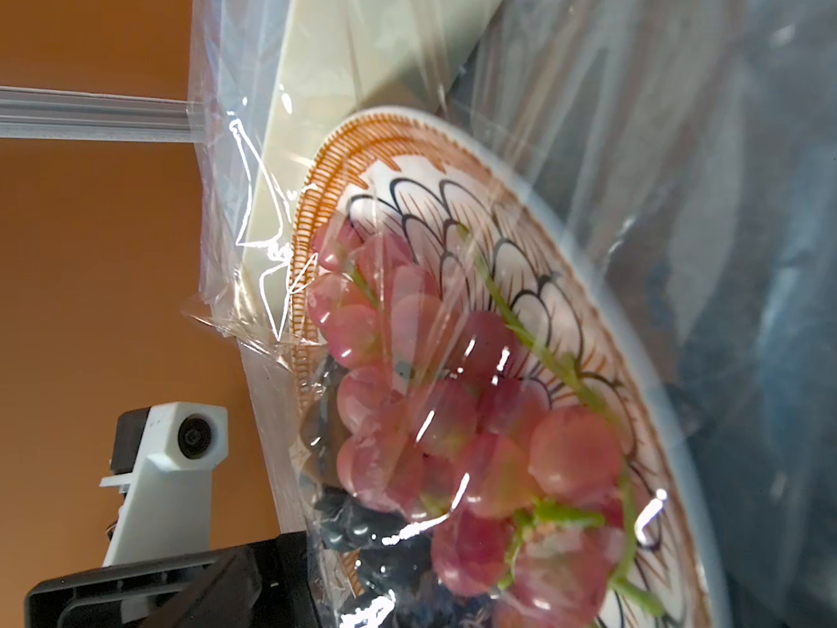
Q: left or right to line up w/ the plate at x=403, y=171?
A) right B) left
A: B)
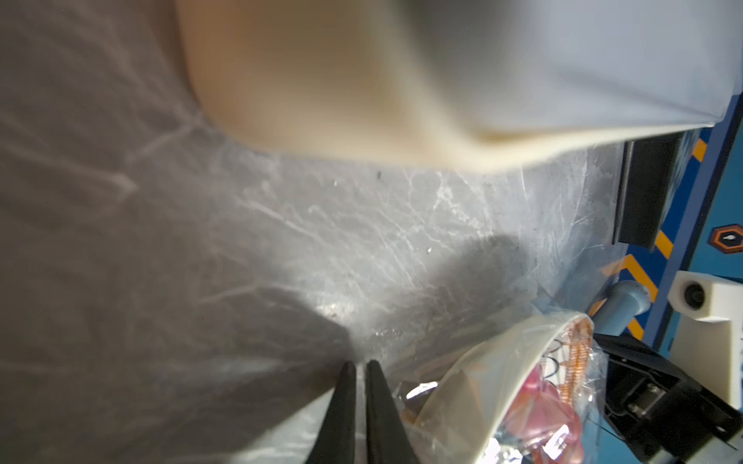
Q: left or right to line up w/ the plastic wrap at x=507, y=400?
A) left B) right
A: B)
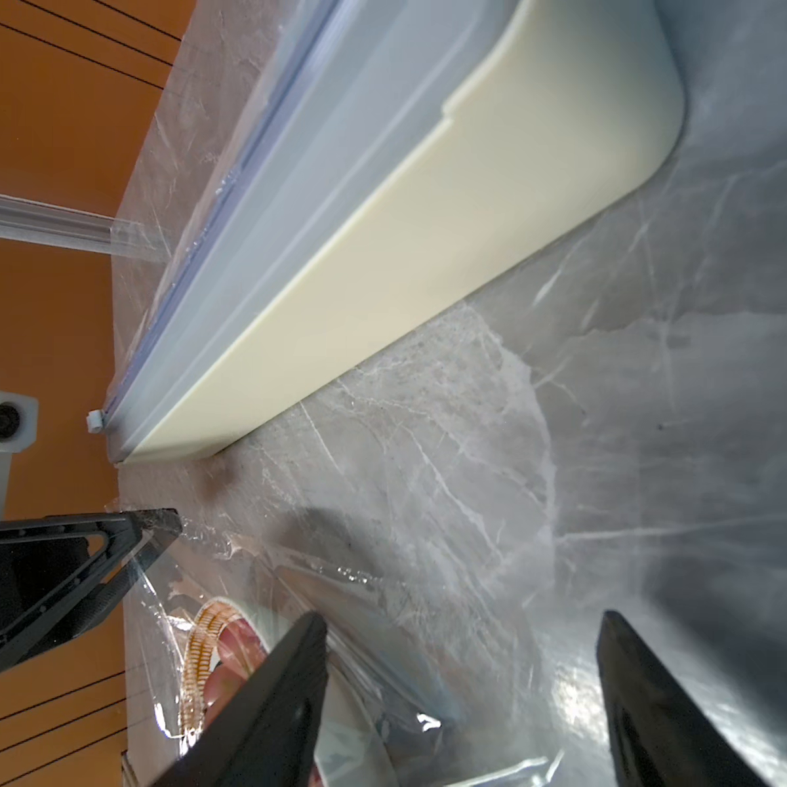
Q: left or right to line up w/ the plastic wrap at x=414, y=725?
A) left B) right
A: A)
